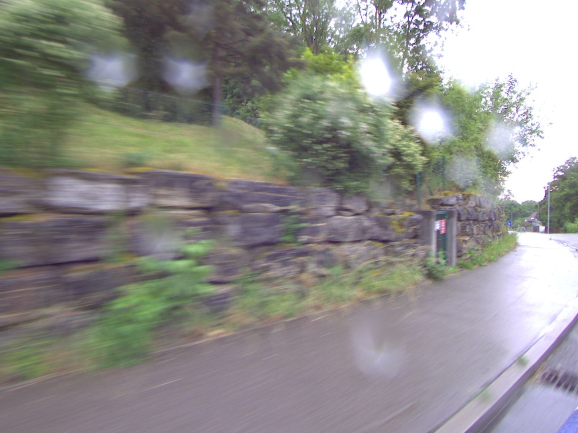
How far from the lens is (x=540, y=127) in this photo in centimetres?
1680

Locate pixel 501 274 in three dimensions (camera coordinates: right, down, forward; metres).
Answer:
(4.61, 1.21, 8.92)

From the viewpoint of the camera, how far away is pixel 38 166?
3853mm

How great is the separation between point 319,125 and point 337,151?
50cm

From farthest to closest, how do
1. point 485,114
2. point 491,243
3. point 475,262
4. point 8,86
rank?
point 485,114, point 491,243, point 475,262, point 8,86

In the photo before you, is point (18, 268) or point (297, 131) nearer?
point (18, 268)

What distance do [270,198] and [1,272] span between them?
3.13 meters

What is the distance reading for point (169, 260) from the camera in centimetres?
406

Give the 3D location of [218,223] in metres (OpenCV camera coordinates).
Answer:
(-0.85, 0.09, 4.81)

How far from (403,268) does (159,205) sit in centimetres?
437

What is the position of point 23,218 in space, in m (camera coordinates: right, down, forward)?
(-2.29, 0.02, 3.34)

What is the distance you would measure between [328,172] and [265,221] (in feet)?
6.36

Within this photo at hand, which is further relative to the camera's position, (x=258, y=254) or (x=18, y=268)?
(x=258, y=254)

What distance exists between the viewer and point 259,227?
5.21 metres

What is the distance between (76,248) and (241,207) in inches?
80.6

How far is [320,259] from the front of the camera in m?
5.88

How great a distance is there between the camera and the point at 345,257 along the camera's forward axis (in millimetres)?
6076

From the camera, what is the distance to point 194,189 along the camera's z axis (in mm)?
4595

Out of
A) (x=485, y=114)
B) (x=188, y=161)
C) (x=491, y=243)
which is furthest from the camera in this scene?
(x=485, y=114)

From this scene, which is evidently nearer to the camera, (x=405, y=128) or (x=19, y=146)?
(x=19, y=146)

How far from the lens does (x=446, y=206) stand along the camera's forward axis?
31.9 feet

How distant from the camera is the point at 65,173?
11.8ft

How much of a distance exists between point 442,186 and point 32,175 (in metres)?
10.7
